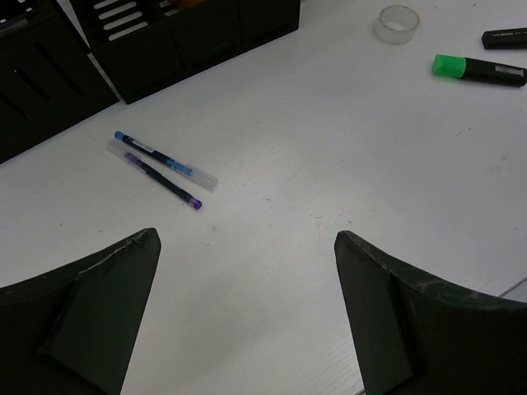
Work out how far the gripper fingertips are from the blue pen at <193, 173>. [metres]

0.231 metres

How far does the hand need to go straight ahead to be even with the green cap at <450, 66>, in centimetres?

29.0 centimetres

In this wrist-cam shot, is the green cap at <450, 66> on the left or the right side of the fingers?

Right

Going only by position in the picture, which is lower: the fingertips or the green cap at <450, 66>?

The fingertips

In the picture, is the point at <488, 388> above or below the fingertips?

Below

